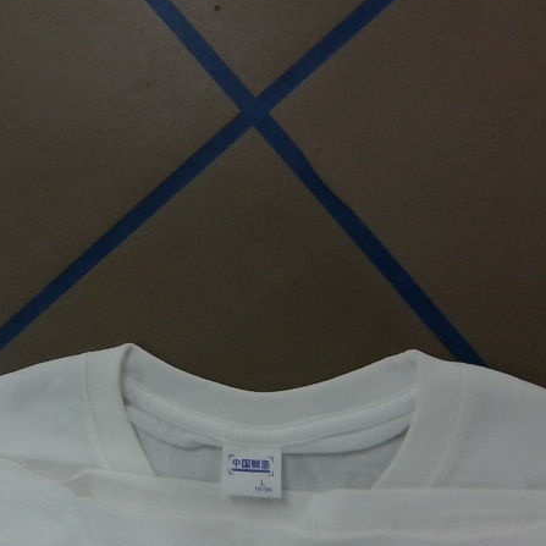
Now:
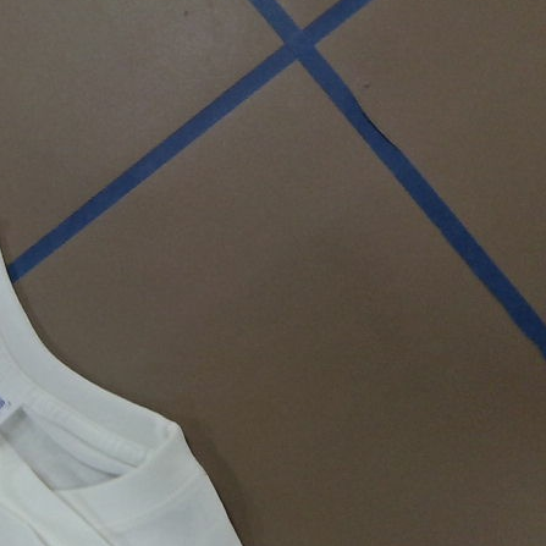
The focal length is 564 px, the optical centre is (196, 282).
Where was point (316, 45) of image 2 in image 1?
[270, 112]
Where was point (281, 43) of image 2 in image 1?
[238, 111]
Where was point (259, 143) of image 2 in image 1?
[223, 206]
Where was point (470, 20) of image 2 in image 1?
[410, 84]
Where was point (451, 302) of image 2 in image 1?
[402, 346]
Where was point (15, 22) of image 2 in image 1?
out of view
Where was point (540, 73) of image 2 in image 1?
[475, 133]
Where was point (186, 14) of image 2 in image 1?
[149, 85]
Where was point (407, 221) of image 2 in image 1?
[359, 274]
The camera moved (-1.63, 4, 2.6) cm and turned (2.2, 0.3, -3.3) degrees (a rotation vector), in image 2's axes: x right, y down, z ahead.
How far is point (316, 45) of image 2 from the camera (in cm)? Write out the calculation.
Same point in image 1: (270, 112)
Lens distortion: small
Corrected for the turn = (270, 112) rotated by (-2.2, -0.3, 3.3) degrees = (275, 140)
Shift in y = 140 - 45 = 95 px
Pixels from centre = 140 - 282 = -142 px
Depth = (focal length * move down - pixels from centre * move ahead) / shift = (564 * 4 - (-142) * 2.6) / 95 = (2256 - (-369.2)) / 95 = 2625.2 / 95 = 27.6 cm
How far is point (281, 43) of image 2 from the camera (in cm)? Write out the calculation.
Same point in image 1: (238, 111)
Lens distortion: small
Corrected for the turn = (238, 111) rotated by (-2.2, -0.3, 3.3) degrees = (244, 137)
Shift in y = 137 - 43 = 94 px
Pixels from centre = 137 - 282 = -145 px
Depth = (focal length * move down - pixels from centre * move ahead) / shift = (564 * 4 - (-145) * 2.6) / 94 = (2256 - (-377)) / 94 = 2633 / 94 = 28.0 cm
